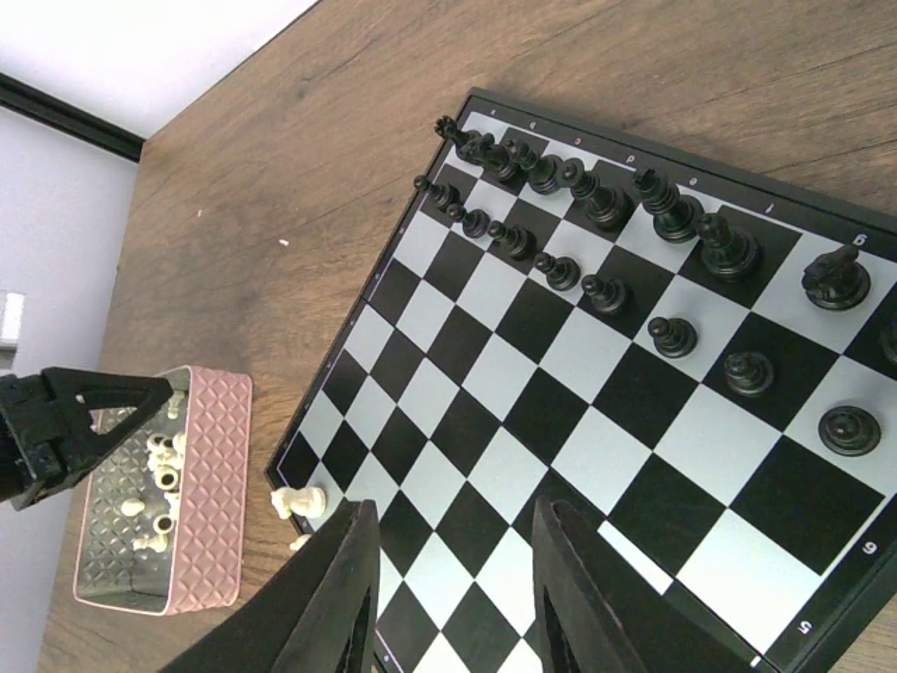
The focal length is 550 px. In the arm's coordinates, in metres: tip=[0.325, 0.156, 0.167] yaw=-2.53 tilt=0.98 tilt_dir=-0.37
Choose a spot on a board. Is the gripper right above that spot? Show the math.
Board: at (474, 391)
Spot straight below the gripper: (696, 527)
Offset right in the picture ≈ -0.096 m
Offset up in the picture ≈ 0.063 m
Picture right, in the arm's axes = (cos(yaw), sin(yaw)) = (cos(-2.53), sin(-2.53)) = (-0.819, -0.574)
Picture up, in the arm's axes = (-sin(yaw), cos(yaw)) = (0.574, -0.819)
Move = offset right × picture right + offset up × picture up = -0.096 × (-0.819, -0.574) + 0.063 × (0.574, -0.819) = (0.115, 0.004) m
New position = tip + move = (0.325, 0.156) + (0.115, 0.004) = (0.440, 0.160) m
Length of the move = √(0.115² + 0.004²) = 0.115 m
Lined up (within 0.02 m)? 0.115 ≥ 0.02, so no
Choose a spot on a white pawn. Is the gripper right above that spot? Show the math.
White pawn: at (306, 504)
Spot straight below the gripper: (696, 527)
Offset right in the picture ≈ -0.211 m
Offset up in the picture ≈ 0.010 m
Picture right, in the arm's axes = (cos(yaw), sin(yaw)) = (cos(-2.53), sin(-2.53)) = (-0.819, -0.574)
Picture up, in the arm's axes = (-sin(yaw), cos(yaw)) = (0.574, -0.819)
Move = offset right × picture right + offset up × picture up = -0.211 × (-0.819, -0.574) + 0.010 × (0.574, -0.819) = (0.179, 0.113) m
New position = tip + move = (0.325, 0.156) + (0.179, 0.113) = (0.504, 0.269) m
Length of the move = √(0.179² + 0.113²) = 0.212 m
Lined up (within 0.02 m)? 0.212 ≥ 0.02, so no
